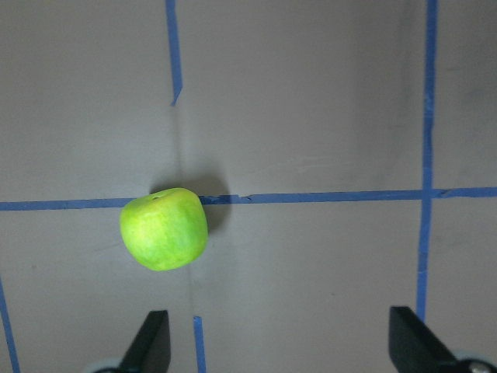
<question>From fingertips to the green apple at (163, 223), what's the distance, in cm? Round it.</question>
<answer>Approximately 18 cm.</answer>
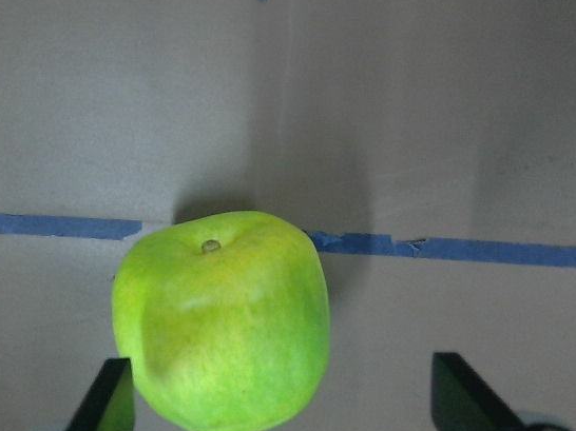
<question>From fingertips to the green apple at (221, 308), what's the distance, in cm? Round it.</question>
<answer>Approximately 3 cm.</answer>
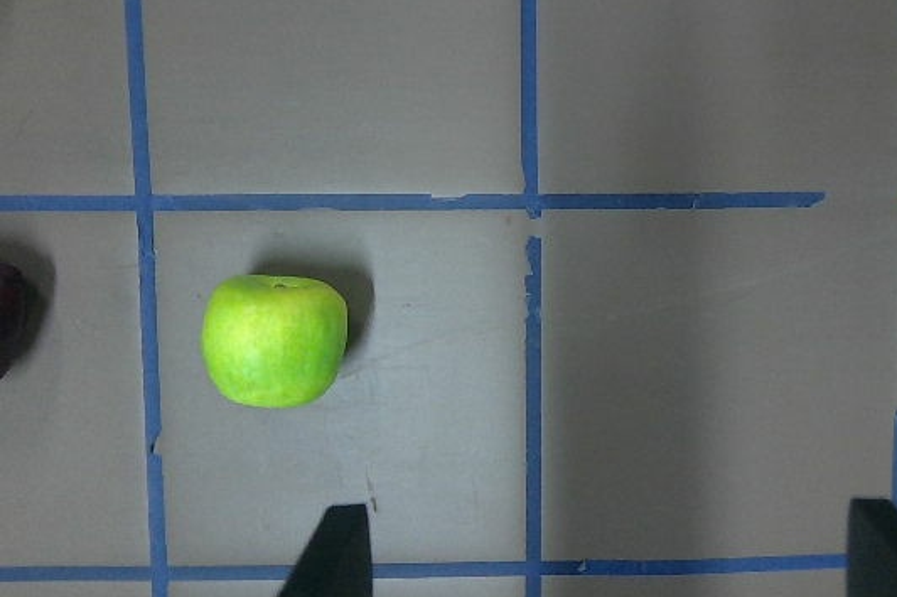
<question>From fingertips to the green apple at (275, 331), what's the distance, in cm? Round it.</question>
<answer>Approximately 31 cm.</answer>
